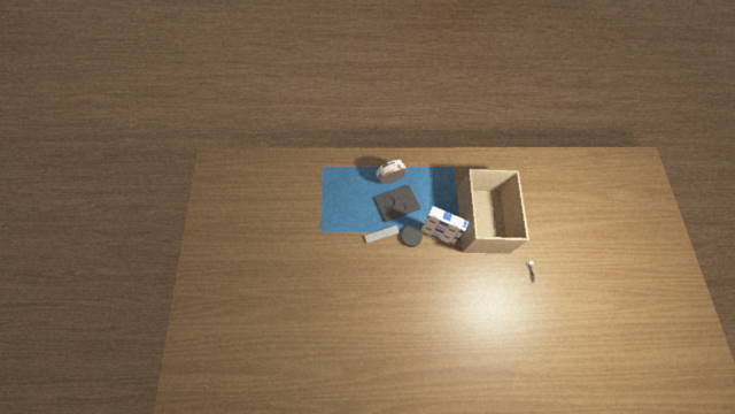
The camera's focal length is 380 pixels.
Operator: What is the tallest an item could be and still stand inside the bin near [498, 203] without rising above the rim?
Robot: 12.5 cm
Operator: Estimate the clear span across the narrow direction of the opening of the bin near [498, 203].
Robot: 12.5 cm
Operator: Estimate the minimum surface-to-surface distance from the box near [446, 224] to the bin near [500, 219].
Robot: 1.5 cm
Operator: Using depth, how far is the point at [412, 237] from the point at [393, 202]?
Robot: 12.1 cm
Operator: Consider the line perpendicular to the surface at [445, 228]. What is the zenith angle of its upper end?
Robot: 89°
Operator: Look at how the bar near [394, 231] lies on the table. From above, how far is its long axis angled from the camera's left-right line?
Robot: 19°
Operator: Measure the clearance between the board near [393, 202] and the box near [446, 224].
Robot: 4.3 cm
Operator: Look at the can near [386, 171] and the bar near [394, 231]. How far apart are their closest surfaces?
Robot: 13.1 cm
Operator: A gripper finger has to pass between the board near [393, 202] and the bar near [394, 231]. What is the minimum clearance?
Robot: 2.0 cm
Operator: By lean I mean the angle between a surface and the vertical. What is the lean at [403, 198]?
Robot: 89°
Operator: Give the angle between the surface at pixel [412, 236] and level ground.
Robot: 0°
